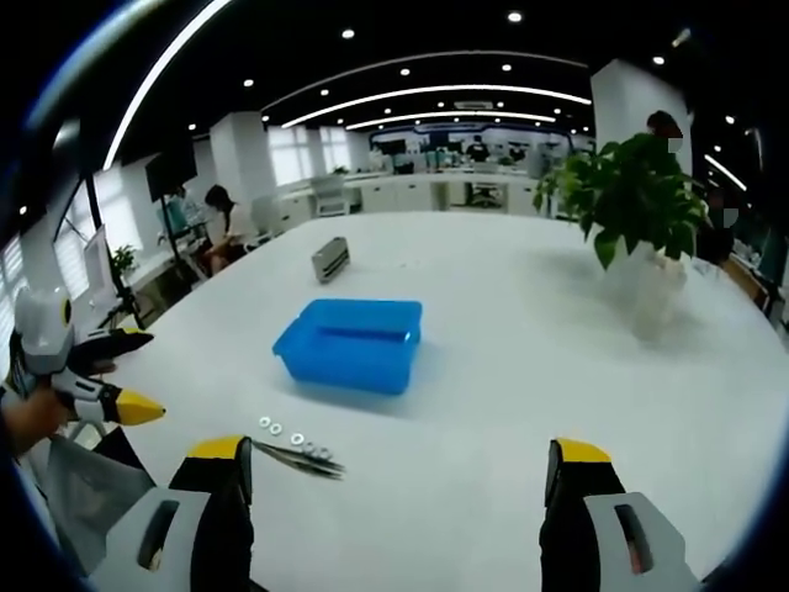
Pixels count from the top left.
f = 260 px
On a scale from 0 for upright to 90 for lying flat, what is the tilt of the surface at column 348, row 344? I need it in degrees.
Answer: 89°
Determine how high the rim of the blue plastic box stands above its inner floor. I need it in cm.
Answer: 5.0 cm
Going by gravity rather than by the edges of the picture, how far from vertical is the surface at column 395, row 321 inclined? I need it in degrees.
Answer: 9°
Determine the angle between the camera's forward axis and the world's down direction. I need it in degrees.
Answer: 60°
